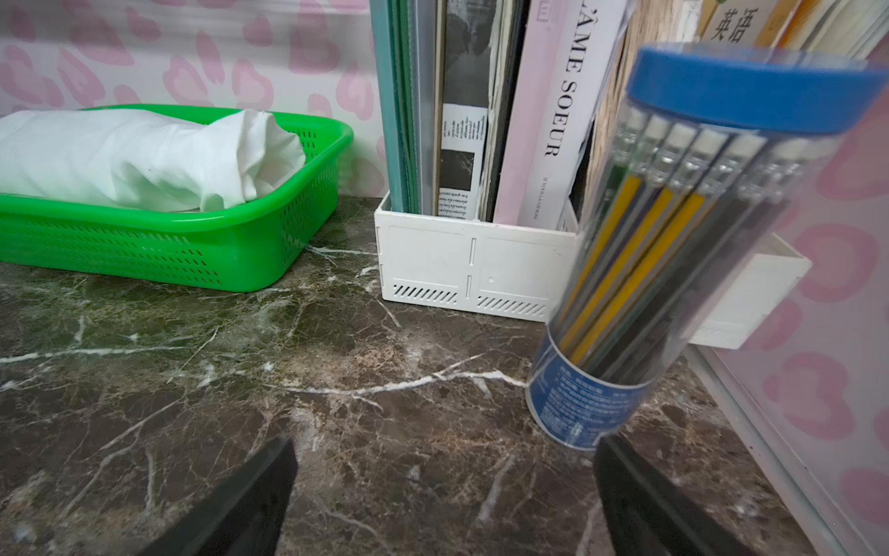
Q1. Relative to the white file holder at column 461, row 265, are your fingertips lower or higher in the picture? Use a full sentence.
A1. The fingertips are lower in the picture.

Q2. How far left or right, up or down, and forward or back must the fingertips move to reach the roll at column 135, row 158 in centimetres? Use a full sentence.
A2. Relative to the gripper's fingertips, the roll at column 135, row 158 is positioned 23.0 cm to the left, 5.9 cm up and 17.9 cm forward.

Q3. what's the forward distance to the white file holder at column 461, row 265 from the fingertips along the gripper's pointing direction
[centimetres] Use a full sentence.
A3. Measured along the approach axis, the fingertips are short of the white file holder at column 461, row 265 by 18.2 cm.

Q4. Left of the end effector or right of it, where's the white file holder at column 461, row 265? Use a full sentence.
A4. Compared with the jaws, the white file holder at column 461, row 265 is off to the right.

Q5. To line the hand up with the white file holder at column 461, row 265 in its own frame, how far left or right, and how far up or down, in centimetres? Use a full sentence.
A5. It's 1.5 cm to the right and 2.2 cm down in the gripper's frame.

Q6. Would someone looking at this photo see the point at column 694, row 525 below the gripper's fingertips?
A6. Yes.

